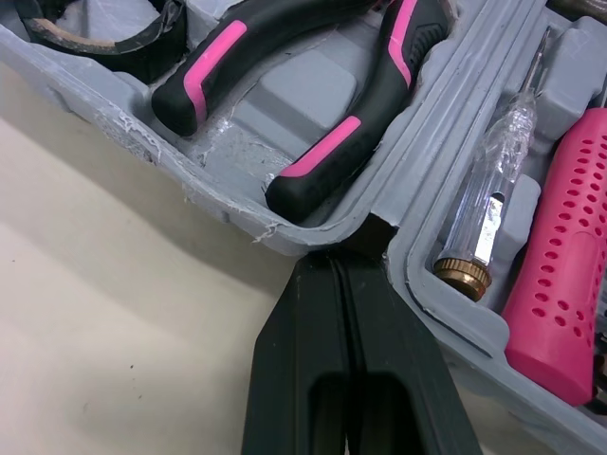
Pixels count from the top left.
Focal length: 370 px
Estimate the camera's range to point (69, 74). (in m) ~0.083 m
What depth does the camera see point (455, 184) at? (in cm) ~9.1 cm
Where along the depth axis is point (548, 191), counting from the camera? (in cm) ~11.1 cm
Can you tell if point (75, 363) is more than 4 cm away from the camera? yes
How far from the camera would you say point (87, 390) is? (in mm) ~83 mm
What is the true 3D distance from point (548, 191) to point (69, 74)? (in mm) ~130 mm
